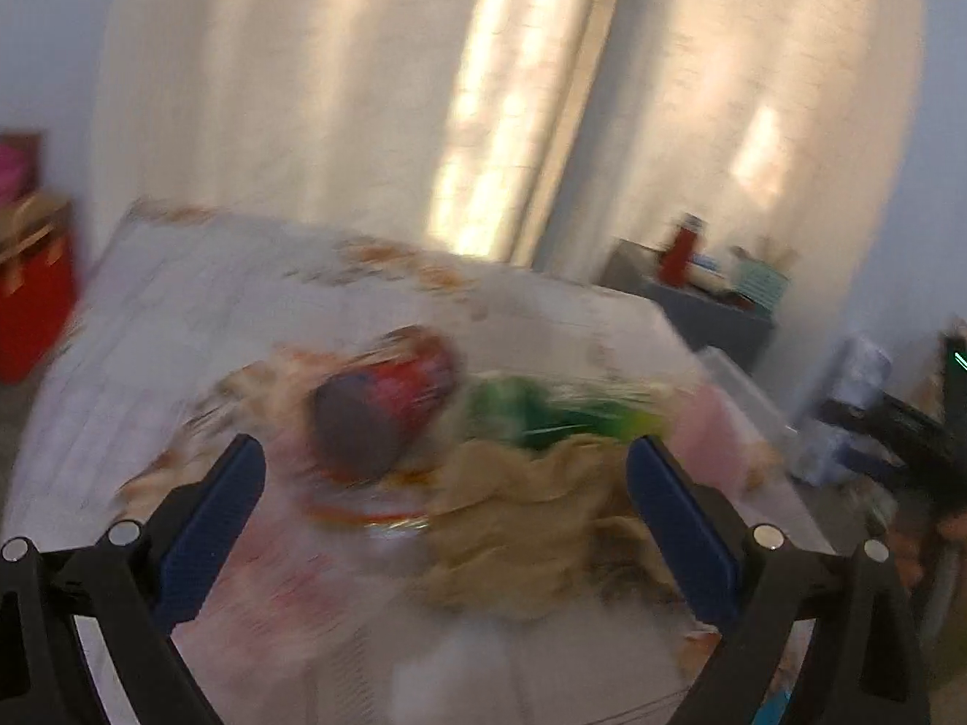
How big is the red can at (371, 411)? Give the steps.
Physical span ≈ 10.7 cm
Edge pixels: (321, 462), (444, 339)
Span in the image = √((444 - 321)² + (462 - 339)²) = 174 px
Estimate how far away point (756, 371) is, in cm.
127.4
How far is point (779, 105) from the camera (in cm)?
101.4
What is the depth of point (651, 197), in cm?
117.1
